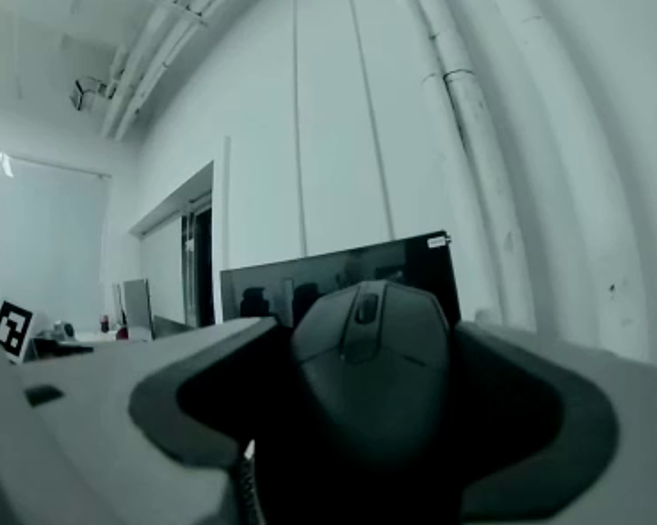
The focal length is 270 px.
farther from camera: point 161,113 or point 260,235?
Point 161,113.
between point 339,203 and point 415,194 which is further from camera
Point 339,203.
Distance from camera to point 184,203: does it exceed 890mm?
Yes.
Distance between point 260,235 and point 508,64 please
~926mm.
